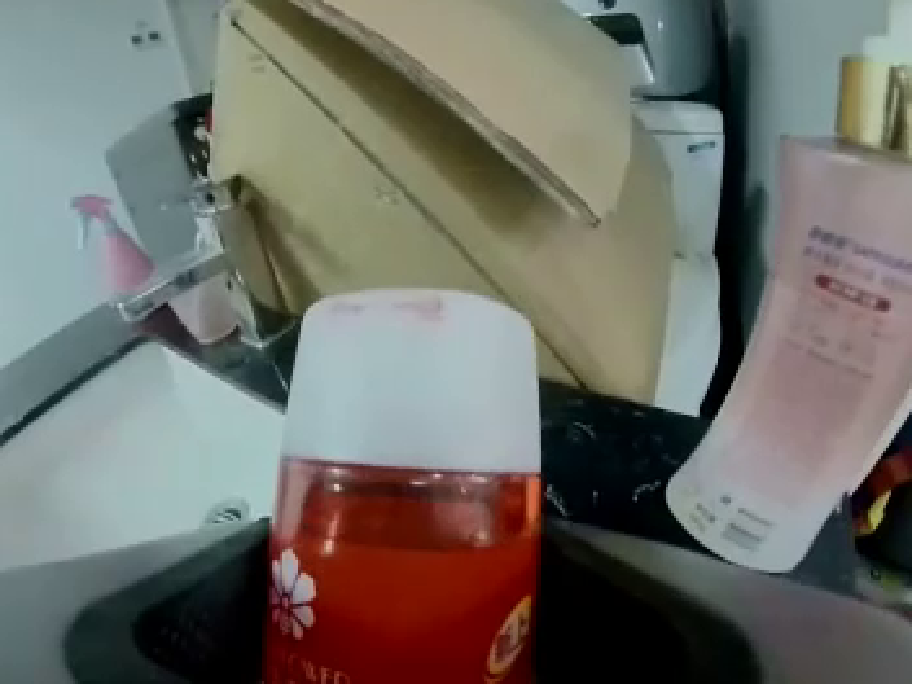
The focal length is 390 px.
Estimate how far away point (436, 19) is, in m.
0.193
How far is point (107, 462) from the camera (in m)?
0.403
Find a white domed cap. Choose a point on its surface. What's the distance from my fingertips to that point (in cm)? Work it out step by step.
Where the fingertips would meet: at (387, 503), depth ≈ 10.7 cm
White domed cap: at (410, 379), depth ≈ 7.4 cm
Ahead = object depth - fingertip depth = 7.4 - 10.7 = -3.3 cm
Right of the fingertips ≈ 0.7 cm
Down from the fingertips ≈ -4.2 cm
Straight-line distance = √(ahead² + right² + down²) = √((-3.3)² + 0.7² + (-4.2)²) = 5.4 cm
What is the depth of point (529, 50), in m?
0.234
